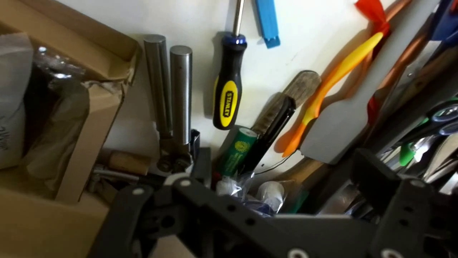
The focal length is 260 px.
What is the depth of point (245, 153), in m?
0.298
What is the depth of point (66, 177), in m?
0.249
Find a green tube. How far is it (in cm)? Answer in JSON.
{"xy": [238, 150], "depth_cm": 29.6}
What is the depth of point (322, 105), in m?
0.282
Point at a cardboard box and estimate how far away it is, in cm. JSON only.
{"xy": [104, 53], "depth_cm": 22.5}
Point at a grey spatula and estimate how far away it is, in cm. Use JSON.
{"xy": [332, 133], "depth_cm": 28.7}
